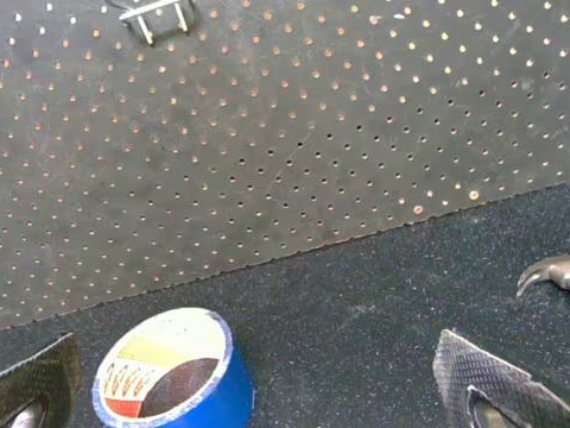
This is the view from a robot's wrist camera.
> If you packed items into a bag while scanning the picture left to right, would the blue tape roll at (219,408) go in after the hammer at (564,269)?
No.
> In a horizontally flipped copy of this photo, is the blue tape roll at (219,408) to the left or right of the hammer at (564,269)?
Right.
